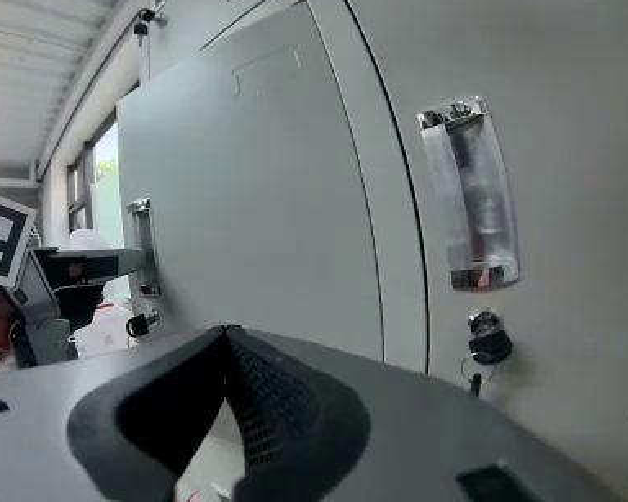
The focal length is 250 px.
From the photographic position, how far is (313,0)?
0.155 m

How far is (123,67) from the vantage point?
43.67 inches

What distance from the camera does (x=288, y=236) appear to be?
19.4 centimetres

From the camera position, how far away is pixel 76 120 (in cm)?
138.0

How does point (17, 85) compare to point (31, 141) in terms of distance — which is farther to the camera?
point (31, 141)

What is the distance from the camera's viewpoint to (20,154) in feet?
5.202

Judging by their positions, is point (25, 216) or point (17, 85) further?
point (17, 85)

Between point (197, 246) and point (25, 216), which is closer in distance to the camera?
point (25, 216)

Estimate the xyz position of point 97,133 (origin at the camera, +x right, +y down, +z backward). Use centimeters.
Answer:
(-222.1, -120.3, -171.7)

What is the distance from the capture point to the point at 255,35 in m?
0.178

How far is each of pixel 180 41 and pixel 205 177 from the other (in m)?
0.222

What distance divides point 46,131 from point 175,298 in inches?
135.16

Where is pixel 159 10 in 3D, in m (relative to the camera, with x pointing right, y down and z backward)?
(-0.222, -0.391, -0.228)

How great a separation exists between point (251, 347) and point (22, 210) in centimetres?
20.0

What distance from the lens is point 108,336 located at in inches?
38.70

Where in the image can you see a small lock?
(491,342)

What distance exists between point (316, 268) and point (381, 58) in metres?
0.161

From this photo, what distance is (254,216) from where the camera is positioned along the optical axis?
0.196 m
